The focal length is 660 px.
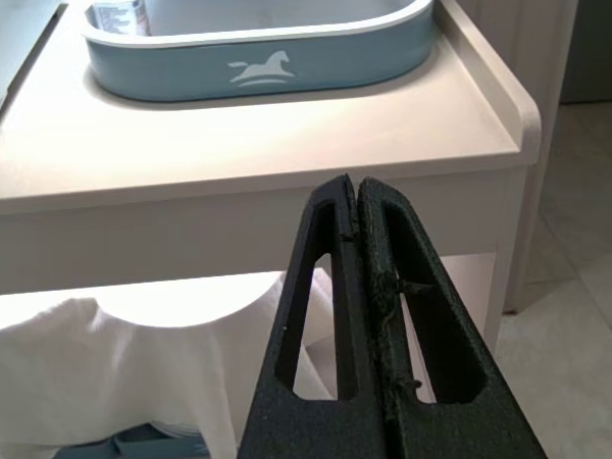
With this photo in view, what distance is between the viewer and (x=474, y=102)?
575 mm

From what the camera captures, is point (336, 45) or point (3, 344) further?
point (3, 344)

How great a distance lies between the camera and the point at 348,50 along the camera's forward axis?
590mm

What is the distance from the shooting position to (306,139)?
54.2cm

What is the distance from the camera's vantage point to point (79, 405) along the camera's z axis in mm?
795

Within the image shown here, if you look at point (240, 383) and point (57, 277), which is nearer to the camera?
point (57, 277)

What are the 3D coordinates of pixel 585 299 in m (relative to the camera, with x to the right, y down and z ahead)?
(0.667, 0.167, 1.592)

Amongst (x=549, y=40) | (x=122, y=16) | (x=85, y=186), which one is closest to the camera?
(x=85, y=186)

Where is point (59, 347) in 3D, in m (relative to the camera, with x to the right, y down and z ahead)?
(-0.284, 0.136, 0.763)

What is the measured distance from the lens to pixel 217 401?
76.3 centimetres

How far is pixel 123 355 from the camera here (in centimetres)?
75.2

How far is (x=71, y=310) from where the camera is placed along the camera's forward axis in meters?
0.76

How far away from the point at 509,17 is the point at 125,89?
2.659ft

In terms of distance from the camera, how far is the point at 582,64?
220.8 centimetres

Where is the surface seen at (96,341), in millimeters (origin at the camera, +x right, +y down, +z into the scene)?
(-240, 128, 759)

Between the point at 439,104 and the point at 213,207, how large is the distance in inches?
8.48

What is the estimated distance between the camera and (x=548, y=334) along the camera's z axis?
151.6cm

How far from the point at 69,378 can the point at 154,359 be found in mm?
111

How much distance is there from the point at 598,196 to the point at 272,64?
1.55 m

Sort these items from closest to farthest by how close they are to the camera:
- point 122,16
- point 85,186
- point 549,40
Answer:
point 85,186, point 122,16, point 549,40

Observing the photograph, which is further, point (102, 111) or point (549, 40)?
point (549, 40)

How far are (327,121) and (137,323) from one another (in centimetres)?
33.1

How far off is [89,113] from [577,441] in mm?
1146
